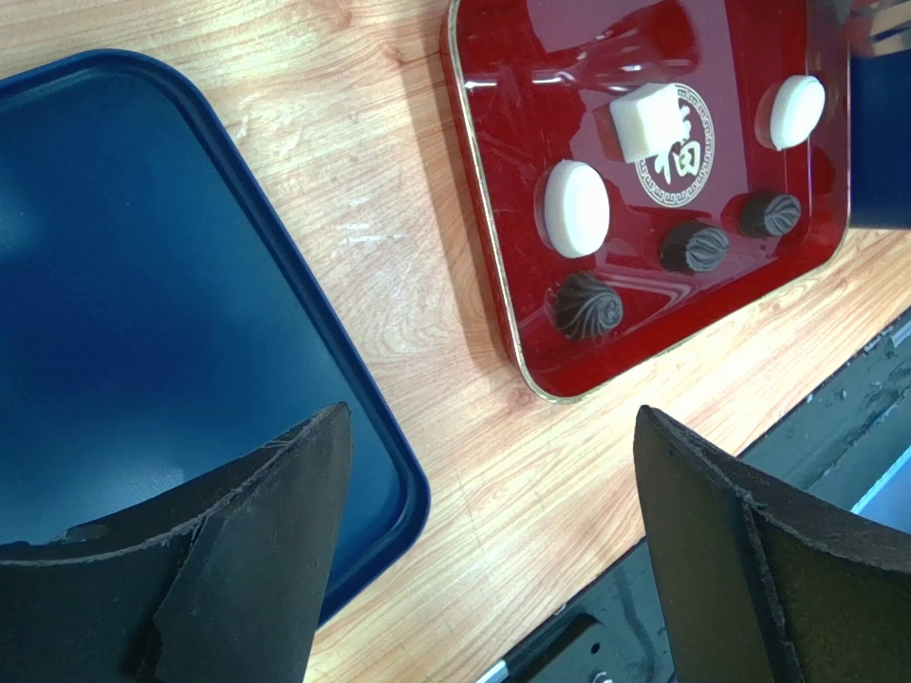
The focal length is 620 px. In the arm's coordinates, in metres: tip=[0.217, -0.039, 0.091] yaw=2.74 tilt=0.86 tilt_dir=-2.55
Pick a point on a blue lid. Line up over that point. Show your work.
Blue lid: at (65, 285)
Spot straight below the gripper: (368, 364)
Gap right in the picture ≈ -0.086 m
Gap up in the picture ≈ 0.031 m
Picture right, in the arm's axes = (cos(yaw), sin(yaw)) = (cos(2.74), sin(2.74)) = (-0.920, 0.391)
Picture up, in the arm's axes = (-sin(yaw), cos(yaw)) = (-0.391, -0.920)
Move = gap right × picture right + gap up × picture up = -0.086 × (-0.920, 0.391) + 0.031 × (-0.391, -0.920) = (0.067, -0.062) m
New position = tip + move = (0.217, -0.039) + (0.067, -0.062) = (0.284, -0.101) m
Distance to move = √(0.067² + (-0.062)²) = 0.091 m
Lined up before the move (within 0.02 m)? 0.091 ≥ 0.02, so no
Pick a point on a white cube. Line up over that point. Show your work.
White cube: at (645, 121)
Spot straight below the gripper: (368, 364)
Gap right in the picture ≈ 0.120 m
Gap up in the picture ≈ 0.092 m
Picture right, in the arm's axes = (cos(yaw), sin(yaw)) = (cos(2.74), sin(2.74)) = (-0.920, 0.391)
Picture up, in the arm's axes = (-sin(yaw), cos(yaw)) = (-0.391, -0.920)
Move = gap right × picture right + gap up × picture up = 0.120 × (-0.920, 0.391) + 0.092 × (-0.391, -0.920) = (-0.146, -0.038) m
New position = tip + move = (0.217, -0.039) + (-0.146, -0.038) = (0.071, -0.077) m
Distance to move = √((-0.146)² + (-0.038)²) = 0.151 m
Lined up before the move (within 0.02 m)? 0.151 ≥ 0.02, so no
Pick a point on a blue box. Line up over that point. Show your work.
Blue box: at (893, 143)
Spot straight below the gripper: (368, 364)
Gap right in the picture ≈ 0.284 m
Gap up in the picture ≈ 0.096 m
Picture right, in the arm's axes = (cos(yaw), sin(yaw)) = (cos(2.74), sin(2.74)) = (-0.920, 0.391)
Picture up, in the arm's axes = (-sin(yaw), cos(yaw)) = (-0.391, -0.920)
Move = gap right × picture right + gap up × picture up = 0.284 × (-0.920, 0.391) + 0.096 × (-0.391, -0.920) = (-0.299, 0.023) m
New position = tip + move = (0.217, -0.039) + (-0.299, 0.023) = (-0.082, -0.016) m
Distance to move = √((-0.299)² + 0.023²) = 0.300 m
Lined up before the move (within 0.02 m)? 0.300 ≥ 0.02, so no
